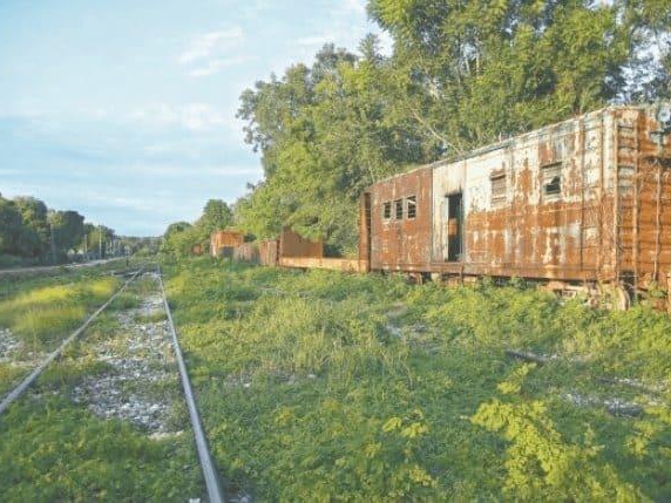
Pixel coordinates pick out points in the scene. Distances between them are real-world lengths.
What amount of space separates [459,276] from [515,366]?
705 cm

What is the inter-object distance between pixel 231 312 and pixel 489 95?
1223 centimetres

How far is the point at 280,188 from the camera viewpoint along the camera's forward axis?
3242cm

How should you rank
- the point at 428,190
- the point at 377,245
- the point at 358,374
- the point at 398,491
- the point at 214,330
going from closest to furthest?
the point at 398,491
the point at 358,374
the point at 214,330
the point at 428,190
the point at 377,245

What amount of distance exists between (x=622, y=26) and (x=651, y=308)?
13727mm

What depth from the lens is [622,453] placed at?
151 inches

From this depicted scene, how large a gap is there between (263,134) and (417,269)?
32.9 meters

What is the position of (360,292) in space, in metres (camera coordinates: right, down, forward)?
(0.72, 1.17, 15.54)

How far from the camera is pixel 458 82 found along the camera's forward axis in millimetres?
20781

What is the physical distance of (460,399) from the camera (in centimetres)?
561

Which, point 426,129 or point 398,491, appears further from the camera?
point 426,129

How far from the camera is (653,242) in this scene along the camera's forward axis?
30.1ft

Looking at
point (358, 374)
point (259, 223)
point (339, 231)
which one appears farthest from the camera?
point (259, 223)

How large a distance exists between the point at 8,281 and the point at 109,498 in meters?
31.9

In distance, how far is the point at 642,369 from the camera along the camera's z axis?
6.56m

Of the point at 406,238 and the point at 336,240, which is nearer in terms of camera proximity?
the point at 406,238

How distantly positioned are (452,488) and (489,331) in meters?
5.63

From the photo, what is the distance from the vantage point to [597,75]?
18.4m

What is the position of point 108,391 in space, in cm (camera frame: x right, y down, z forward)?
(-275, 169, 659)

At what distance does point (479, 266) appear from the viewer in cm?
1274

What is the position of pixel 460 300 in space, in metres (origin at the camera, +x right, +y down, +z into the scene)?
(2.55, 1.00, 11.09)

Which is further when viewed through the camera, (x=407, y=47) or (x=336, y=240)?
(x=336, y=240)

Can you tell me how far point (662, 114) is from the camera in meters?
9.42
